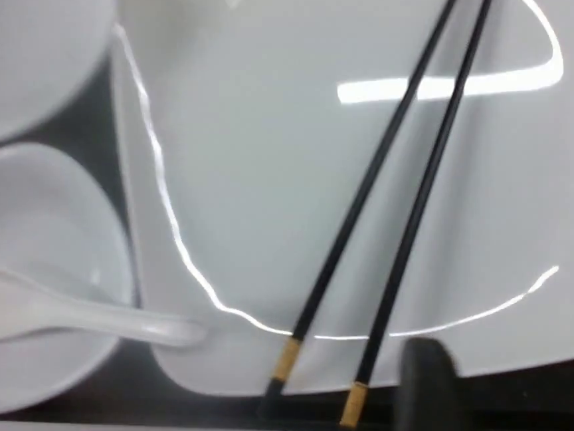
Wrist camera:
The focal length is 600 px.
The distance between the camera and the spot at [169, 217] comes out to 31.0cm.
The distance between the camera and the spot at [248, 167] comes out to 30.7cm.
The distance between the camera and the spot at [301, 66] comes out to 30.7cm.
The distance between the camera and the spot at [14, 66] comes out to 33.1cm.
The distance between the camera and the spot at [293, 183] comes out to 30.2cm.
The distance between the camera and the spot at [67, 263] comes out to 31.2cm.
